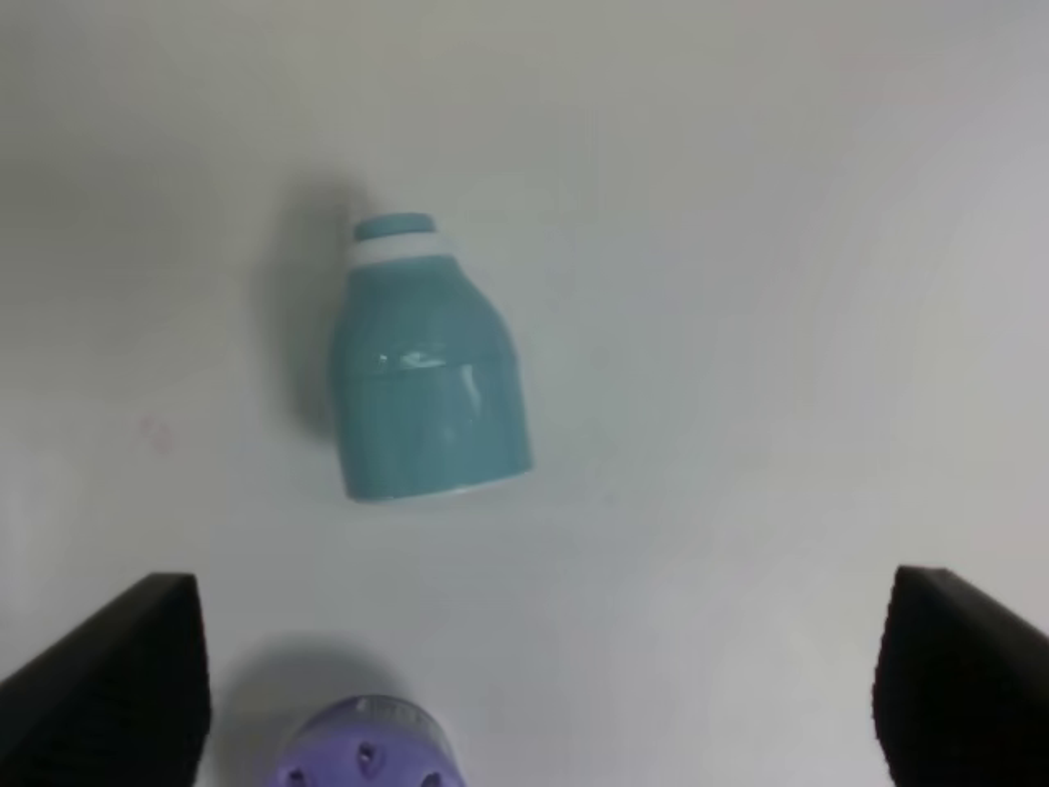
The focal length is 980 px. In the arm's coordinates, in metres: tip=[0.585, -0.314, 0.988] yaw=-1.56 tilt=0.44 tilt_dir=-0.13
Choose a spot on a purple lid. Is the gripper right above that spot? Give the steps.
Purple lid: pixel (361, 755)
Spot straight below the gripper: (487, 506)
Gap right in the image ≈ -0.043 m
Gap up in the image ≈ -0.075 m
Image right, in the arm's axes = (cos(yaw), sin(yaw)) = (cos(-1.56), sin(-1.56)) = (0.011, -1.000)
Image up, in the arm's axes = (-sin(yaw), cos(yaw)) = (1.000, 0.011)
Move = gap right × image right + gap up × image up = -0.043 × (0.011, -1.000) + (-0.075) × (1.000, 0.011) = (-0.075, 0.042) m
New position = tip + move = (0.585, -0.314) + (-0.075, 0.042) = (0.510, -0.272) m
Length of the move = √((-0.075)² + 0.042²) = 0.086 m
Lined up (within 0.02 m)? 0.086 ≥ 0.02, so no
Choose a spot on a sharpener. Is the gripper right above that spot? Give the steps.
Sharpener: pixel (426, 386)
Spot straight below the gripper: (487, 506)
Gap right in the image ≈ -0.021 m
Gap up in the image ≈ 0.041 m
Image right, in the arm's axes = (cos(yaw), sin(yaw)) = (cos(-1.56), sin(-1.56)) = (0.011, -1.000)
Image up, in the arm's axes = (-sin(yaw), cos(yaw)) = (1.000, 0.011)
Move = gap right × image right + gap up × image up = -0.021 × (0.011, -1.000) + 0.041 × (1.000, 0.011) = (0.041, 0.021) m
New position = tip + move = (0.585, -0.314) + (0.041, 0.021) = (0.626, -0.293) m
Length of the move = √(0.041² + 0.021²) = 0.046 m
Lined up (within 0.02 m)? 0.046 ≥ 0.02, so no
